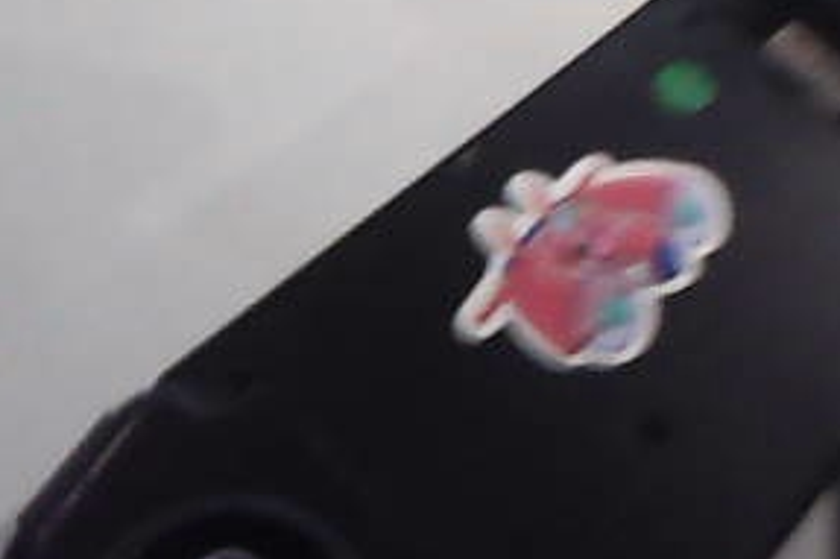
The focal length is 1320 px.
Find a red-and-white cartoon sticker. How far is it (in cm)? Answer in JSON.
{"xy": [589, 250], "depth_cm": 21.5}
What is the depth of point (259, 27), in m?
0.244
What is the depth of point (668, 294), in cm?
21.6
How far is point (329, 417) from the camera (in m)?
0.186
